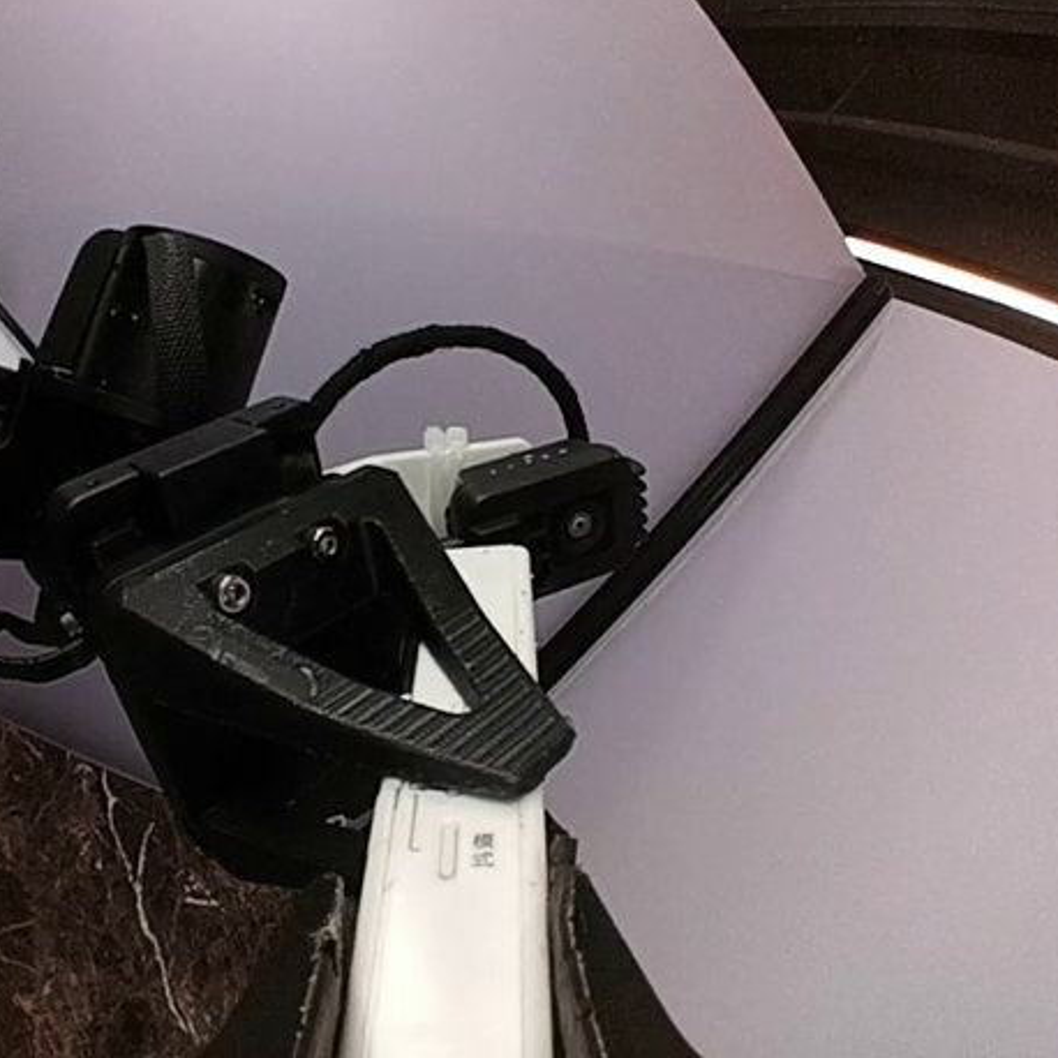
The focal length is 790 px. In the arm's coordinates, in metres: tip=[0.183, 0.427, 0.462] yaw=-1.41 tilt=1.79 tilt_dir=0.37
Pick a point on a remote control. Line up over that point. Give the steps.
Remote control: at (458, 862)
Where the gripper would land: (445, 907)
Offset right in the image ≈ -0.001 m
Offset up in the image ≈ 0.004 m
Image right, in the arm's axes = (cos(yaw), sin(yaw)) = (cos(-1.41), sin(-1.41)) = (0.160, -0.987)
Image up, in the arm's axes = (-sin(yaw), cos(yaw)) = (0.987, 0.160)
Move = offset right · image right + offset up · image up = -0.001 · (0.160, -0.987) + 0.004 · (0.987, 0.160) = (0.004, 0.002) m
New position = tip + move = (0.183, 0.427) + (0.004, 0.002) = (0.187, 0.429) m
Distance to move = √(0.004² + 0.002²) = 0.004 m
Lined up before moving (within 0.02 m)? 0.004 < 0.02, so yes
